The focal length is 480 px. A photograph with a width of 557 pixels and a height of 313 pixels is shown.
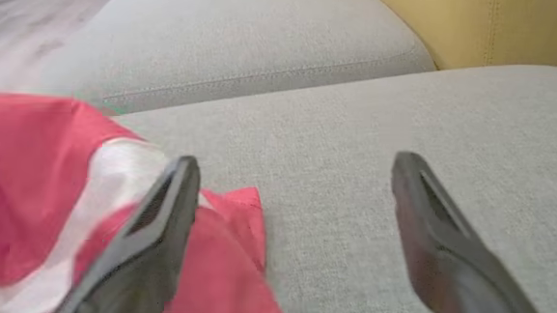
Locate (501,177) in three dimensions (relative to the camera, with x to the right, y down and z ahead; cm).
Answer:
(13.7, 1.3, 28.9)

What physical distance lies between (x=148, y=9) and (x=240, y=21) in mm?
208

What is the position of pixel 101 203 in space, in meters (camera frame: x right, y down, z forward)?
(-0.067, 0.018, 0.184)

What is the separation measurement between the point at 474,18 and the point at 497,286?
1.867ft

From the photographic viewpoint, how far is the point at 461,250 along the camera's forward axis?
0.258 ft

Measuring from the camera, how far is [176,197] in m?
0.10

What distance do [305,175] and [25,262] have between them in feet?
0.54

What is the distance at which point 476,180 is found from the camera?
28.7cm

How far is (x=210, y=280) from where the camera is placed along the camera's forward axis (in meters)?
0.17

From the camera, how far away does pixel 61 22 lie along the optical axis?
231.6 cm

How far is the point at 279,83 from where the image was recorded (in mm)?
591

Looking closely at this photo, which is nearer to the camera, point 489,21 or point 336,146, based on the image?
point 336,146

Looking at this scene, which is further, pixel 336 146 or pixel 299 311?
pixel 336 146

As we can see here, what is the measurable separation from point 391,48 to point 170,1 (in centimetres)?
41.1

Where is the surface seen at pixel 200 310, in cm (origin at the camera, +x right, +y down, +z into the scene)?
(-2.7, 5.3, 16.8)

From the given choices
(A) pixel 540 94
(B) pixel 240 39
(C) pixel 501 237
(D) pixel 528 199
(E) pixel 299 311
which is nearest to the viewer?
(E) pixel 299 311

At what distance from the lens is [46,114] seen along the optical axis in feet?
0.66

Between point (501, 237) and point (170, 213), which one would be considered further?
point (501, 237)

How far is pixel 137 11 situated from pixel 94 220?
27.15 inches

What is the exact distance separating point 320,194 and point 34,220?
154 millimetres

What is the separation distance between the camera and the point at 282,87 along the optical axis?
0.60 metres

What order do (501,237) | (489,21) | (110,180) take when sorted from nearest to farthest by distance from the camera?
(110,180) → (501,237) → (489,21)

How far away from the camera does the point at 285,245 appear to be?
0.831ft
